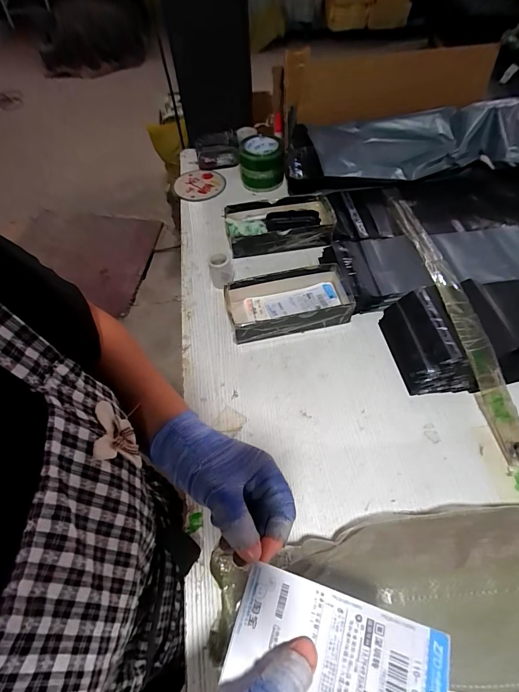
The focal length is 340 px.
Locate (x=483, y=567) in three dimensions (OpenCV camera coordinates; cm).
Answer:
(22.5, 22.3, 34.7)

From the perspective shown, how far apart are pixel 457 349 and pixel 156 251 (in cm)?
174.9

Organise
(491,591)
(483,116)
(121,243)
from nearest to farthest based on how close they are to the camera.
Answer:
(491,591), (483,116), (121,243)

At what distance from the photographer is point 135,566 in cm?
23.8

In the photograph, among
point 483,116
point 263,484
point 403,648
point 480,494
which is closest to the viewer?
point 403,648

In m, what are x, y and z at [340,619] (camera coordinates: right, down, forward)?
(0.054, 0.183, 0.230)

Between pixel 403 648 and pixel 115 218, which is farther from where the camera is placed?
pixel 115 218

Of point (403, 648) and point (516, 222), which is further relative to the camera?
point (516, 222)

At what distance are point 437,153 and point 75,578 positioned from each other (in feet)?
3.322

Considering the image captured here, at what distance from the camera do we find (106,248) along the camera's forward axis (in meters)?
1.957

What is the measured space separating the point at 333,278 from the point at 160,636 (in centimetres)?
58.2

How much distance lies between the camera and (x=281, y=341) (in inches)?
24.00

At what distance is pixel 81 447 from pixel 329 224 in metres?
0.634

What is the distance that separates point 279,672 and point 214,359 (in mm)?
436

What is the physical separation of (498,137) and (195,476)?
3.408 feet

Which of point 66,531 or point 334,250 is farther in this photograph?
point 334,250

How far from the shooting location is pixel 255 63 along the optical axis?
1.624 m

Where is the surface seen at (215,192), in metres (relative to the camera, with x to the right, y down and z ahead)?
(-0.112, -0.389, 0.872)

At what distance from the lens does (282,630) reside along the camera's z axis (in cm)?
23.5

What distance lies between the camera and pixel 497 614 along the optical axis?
1.068ft

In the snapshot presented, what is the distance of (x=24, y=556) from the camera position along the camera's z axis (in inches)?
6.91

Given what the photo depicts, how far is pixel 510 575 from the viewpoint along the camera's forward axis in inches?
13.39

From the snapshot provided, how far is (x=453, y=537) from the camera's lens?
0.376 metres
